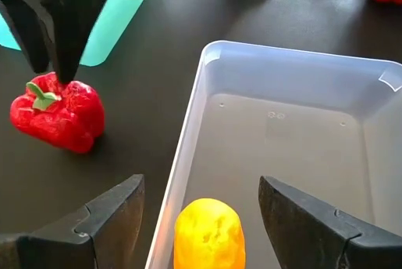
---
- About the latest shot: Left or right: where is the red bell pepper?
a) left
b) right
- a
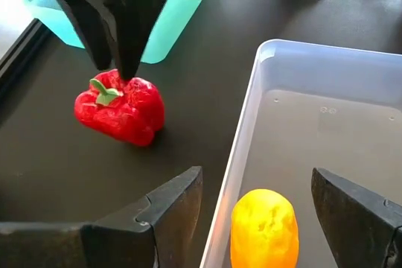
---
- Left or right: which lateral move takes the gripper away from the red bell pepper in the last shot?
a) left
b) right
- b
